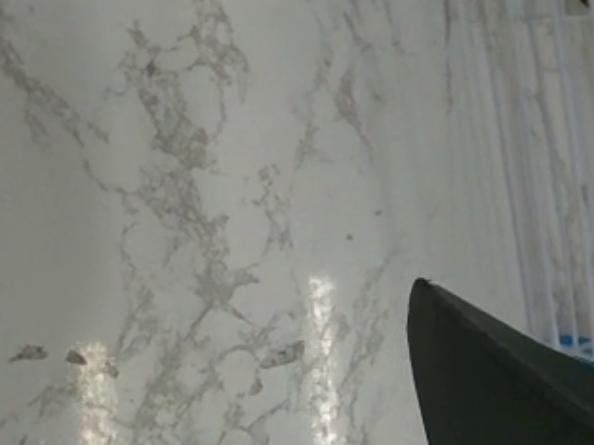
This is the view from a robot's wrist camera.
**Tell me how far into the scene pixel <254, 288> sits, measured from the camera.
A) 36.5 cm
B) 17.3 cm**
A

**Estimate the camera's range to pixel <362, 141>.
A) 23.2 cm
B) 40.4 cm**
B

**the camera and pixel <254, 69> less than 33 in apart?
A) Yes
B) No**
A

